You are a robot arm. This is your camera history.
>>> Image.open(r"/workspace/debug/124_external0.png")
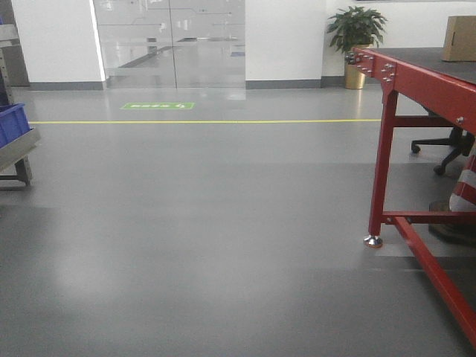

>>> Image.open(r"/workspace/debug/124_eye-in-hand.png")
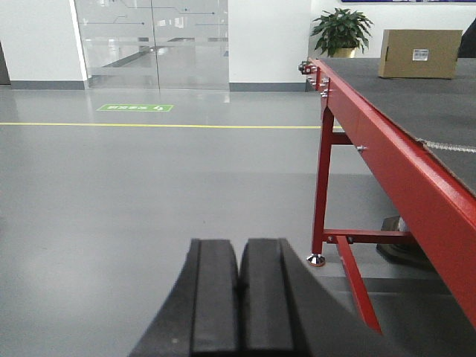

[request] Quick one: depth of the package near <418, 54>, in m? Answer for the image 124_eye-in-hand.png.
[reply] 1.08 m
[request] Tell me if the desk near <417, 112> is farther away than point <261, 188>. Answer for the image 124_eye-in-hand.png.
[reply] no
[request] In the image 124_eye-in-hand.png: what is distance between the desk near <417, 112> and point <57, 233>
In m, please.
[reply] 1.58 m
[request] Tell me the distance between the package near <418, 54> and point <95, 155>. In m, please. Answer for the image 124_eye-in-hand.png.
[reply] 2.15 m
